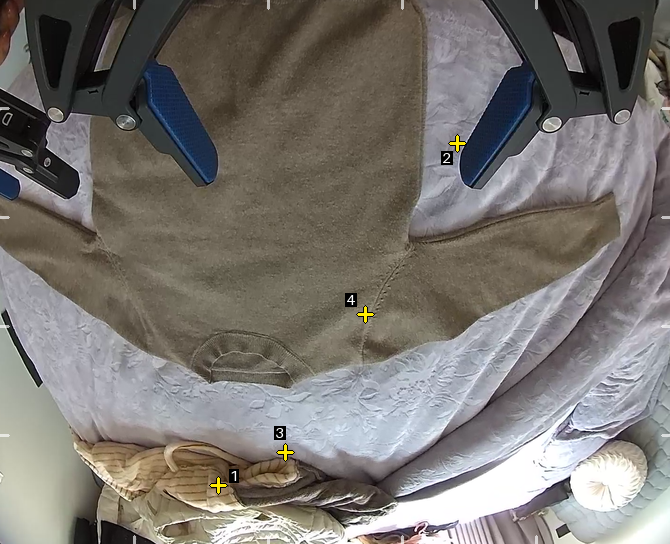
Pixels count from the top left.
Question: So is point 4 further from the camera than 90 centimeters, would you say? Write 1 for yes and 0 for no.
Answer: 0

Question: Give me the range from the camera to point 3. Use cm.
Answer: 48.1 centimeters

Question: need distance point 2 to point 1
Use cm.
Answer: 68.1 centimeters

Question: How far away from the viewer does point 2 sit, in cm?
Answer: 28.7 centimeters

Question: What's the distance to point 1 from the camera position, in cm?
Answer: 41.4 centimeters

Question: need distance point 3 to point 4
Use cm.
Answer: 34.6 centimeters

